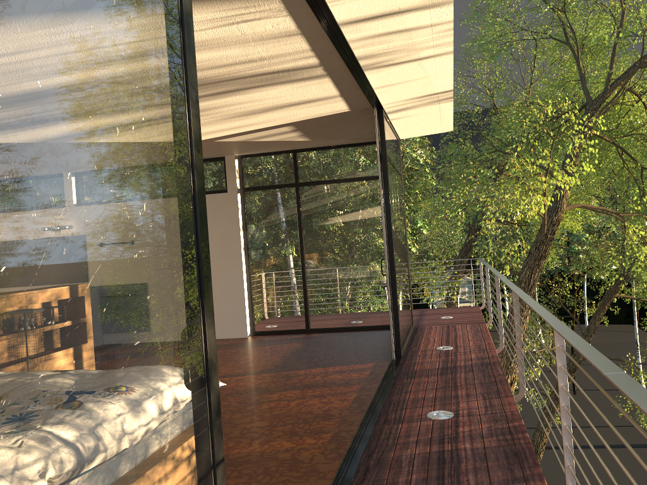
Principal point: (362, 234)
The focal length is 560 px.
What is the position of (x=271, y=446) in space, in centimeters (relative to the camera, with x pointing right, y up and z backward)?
(-55, -127, -333)

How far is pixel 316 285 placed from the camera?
7.50 metres

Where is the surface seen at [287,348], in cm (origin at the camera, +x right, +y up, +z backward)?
(-87, -133, -652)

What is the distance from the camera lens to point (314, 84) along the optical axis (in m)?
4.39

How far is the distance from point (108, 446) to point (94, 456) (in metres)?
0.04

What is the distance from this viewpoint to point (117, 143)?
1.02 m

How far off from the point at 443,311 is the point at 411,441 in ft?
17.9

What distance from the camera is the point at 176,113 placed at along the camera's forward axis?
1.25 metres

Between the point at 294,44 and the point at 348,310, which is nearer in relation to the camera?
the point at 294,44

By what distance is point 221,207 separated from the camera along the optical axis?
7601 mm

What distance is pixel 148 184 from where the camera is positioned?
111 centimetres

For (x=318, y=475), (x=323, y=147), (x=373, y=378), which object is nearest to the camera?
(x=318, y=475)

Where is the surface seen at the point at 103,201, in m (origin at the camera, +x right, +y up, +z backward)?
(-0.45, 0.06, -0.96)

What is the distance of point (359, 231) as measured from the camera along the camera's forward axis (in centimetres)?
741

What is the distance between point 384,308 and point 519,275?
12.1 ft

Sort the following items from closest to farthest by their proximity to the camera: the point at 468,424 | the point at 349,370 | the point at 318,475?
the point at 318,475 < the point at 468,424 < the point at 349,370

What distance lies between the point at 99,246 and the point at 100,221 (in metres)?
0.04

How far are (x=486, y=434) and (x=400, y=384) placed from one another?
133cm

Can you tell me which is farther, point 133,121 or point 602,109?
point 602,109

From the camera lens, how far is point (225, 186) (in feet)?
25.2

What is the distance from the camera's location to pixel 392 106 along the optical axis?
223 inches

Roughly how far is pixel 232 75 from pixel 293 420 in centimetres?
239

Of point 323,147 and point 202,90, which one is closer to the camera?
point 202,90
